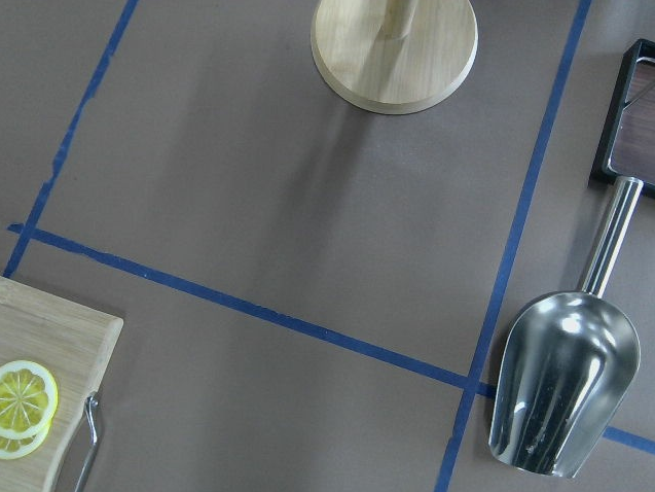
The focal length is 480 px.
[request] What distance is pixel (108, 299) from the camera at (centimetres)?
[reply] 40.0 cm.
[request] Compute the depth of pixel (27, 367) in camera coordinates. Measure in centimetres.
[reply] 37.2 cm.
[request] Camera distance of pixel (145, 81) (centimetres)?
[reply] 43.1 cm.
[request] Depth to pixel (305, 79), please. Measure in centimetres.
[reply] 42.8 cm.
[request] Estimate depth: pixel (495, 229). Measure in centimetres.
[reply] 40.4 cm.
